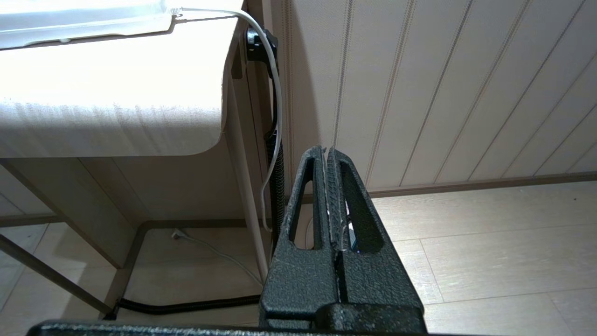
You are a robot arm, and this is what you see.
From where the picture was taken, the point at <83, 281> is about 33.4 inches away.
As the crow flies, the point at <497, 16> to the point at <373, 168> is 18.3 inches.
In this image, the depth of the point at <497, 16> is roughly 22.7 inches.
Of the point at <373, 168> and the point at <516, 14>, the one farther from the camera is the point at <373, 168>.
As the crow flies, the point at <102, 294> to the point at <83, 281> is 3.2 inches.
